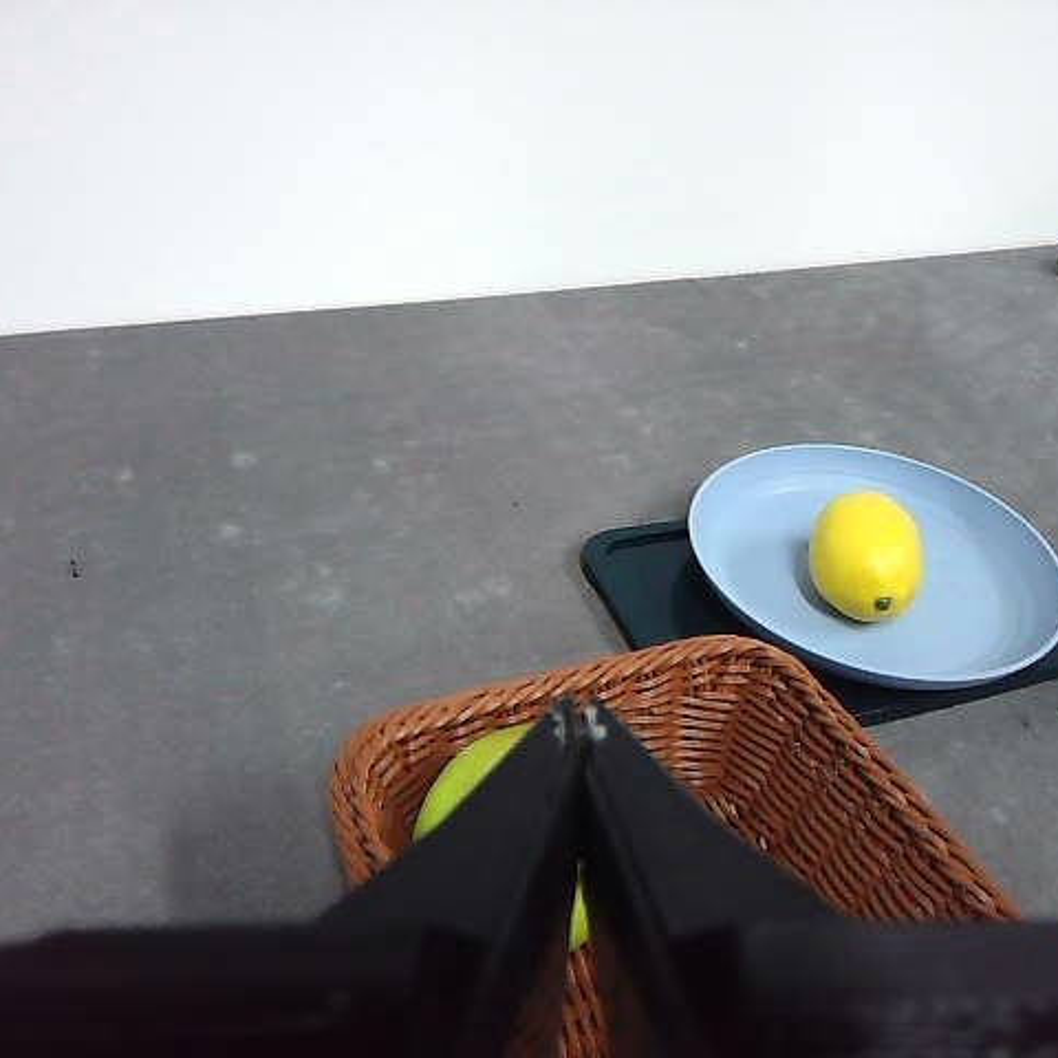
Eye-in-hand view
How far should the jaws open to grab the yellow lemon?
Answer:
Approx. 0.055 m.
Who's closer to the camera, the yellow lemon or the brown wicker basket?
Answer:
The brown wicker basket.
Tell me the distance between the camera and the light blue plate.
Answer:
Approx. 0.540 m.
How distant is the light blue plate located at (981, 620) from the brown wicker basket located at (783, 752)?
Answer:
Approx. 0.192 m.
